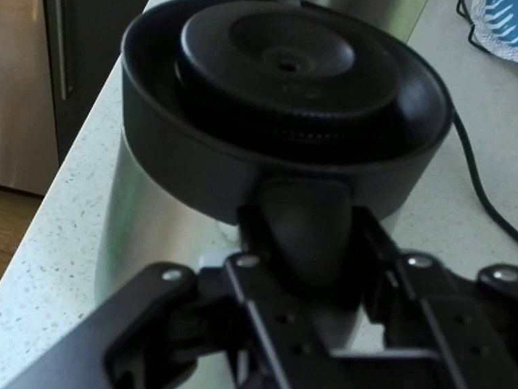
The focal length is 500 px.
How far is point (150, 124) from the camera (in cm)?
16.2
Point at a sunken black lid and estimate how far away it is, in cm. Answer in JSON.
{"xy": [277, 92], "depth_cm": 15.8}
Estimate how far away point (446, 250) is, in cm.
41.9
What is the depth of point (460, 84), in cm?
61.4
